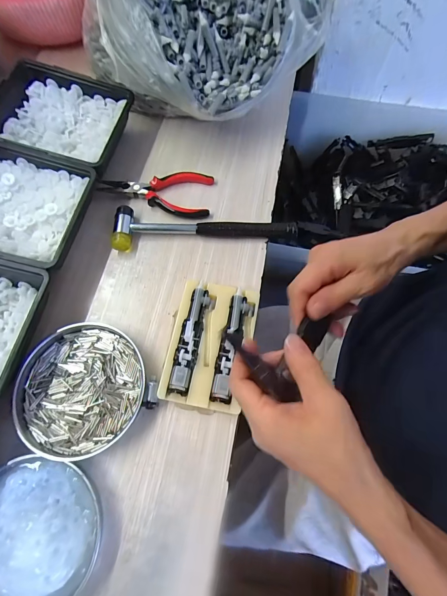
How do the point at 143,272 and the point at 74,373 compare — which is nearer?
the point at 74,373

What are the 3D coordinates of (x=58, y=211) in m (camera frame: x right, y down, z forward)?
(-0.203, -0.106, 0.378)

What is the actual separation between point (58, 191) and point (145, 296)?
6.66 inches

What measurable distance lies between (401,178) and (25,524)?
0.803m

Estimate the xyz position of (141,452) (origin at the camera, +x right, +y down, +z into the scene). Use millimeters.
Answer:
(-86, 162, 322)

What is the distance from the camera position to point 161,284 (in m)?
0.386

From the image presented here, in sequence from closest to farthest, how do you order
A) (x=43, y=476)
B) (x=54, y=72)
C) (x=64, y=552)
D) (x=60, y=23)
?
(x=64, y=552), (x=43, y=476), (x=54, y=72), (x=60, y=23)

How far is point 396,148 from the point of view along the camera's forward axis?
0.636 meters

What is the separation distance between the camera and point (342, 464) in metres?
0.208

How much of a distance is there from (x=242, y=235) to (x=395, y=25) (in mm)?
432

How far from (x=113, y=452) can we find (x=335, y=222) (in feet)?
1.959

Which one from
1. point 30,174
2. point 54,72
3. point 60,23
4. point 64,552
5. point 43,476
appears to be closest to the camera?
point 64,552

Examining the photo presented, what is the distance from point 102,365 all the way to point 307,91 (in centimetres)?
61.0

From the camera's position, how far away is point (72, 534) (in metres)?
0.281

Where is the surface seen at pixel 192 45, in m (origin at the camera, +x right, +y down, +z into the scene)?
(-0.041, -0.328, 0.399)

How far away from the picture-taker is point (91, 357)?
1.134 feet

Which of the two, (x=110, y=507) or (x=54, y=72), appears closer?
(x=110, y=507)

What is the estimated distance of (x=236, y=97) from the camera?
40.5 centimetres

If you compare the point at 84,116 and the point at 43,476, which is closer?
the point at 43,476

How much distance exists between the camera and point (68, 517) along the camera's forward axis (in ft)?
0.948

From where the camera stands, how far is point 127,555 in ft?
0.942

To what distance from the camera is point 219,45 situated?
1.328 ft

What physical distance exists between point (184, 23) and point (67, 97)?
19.0 centimetres
